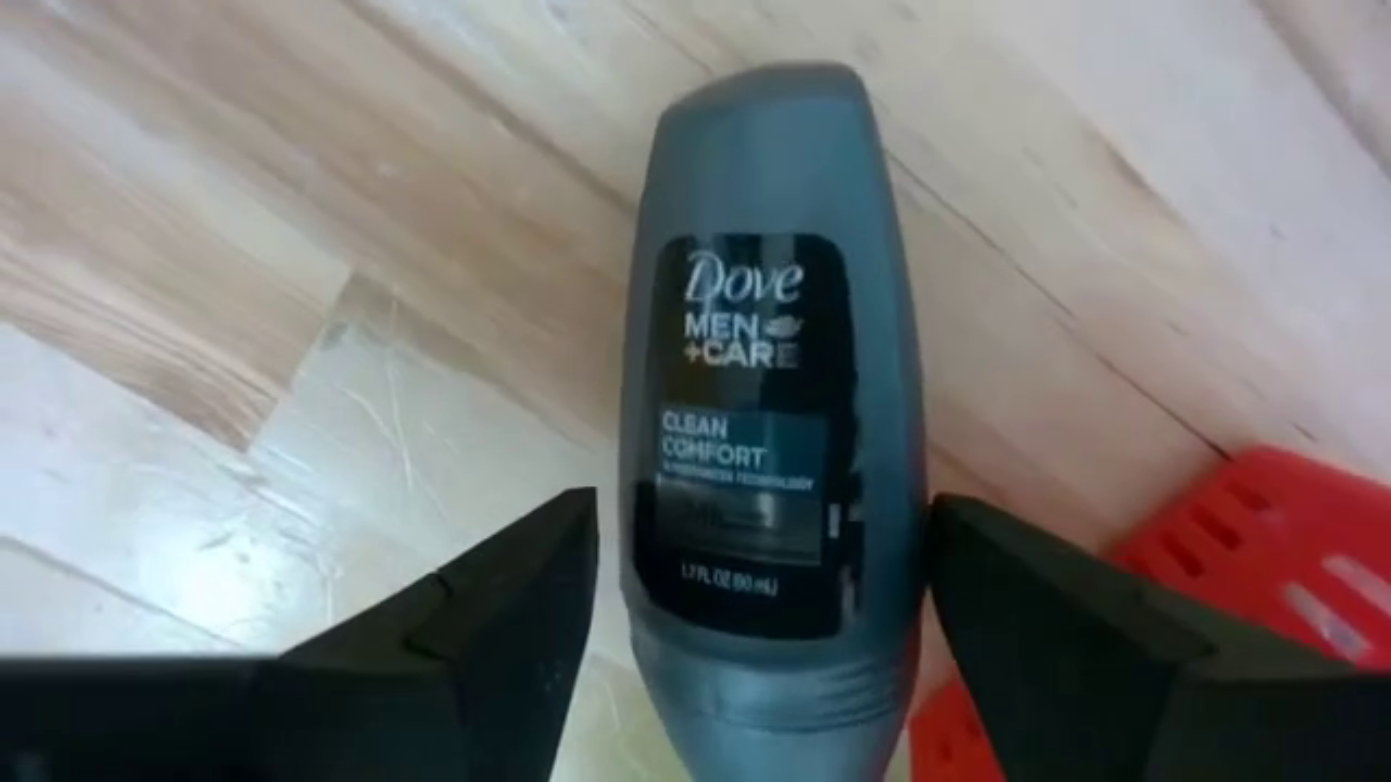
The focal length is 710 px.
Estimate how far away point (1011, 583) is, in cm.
8.1
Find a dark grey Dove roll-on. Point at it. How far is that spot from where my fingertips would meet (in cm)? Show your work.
Where the fingertips would meet: at (764, 513), depth ≈ 10.9 cm
Dark grey Dove roll-on: at (755, 370), depth ≈ 8.9 cm
Forward = object depth − fingertip depth = 8.9 − 10.9 = -2.0 cm
Right of the fingertips ≈ -0.3 cm
Down from the fingertips ≈ -2.1 cm
Straight-line distance = √(forward² + right² + down²) = √((-2.0)² + (-0.3)² + (-2.1)²) = 2.9 cm
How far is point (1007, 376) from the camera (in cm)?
12.3
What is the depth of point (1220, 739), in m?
0.053
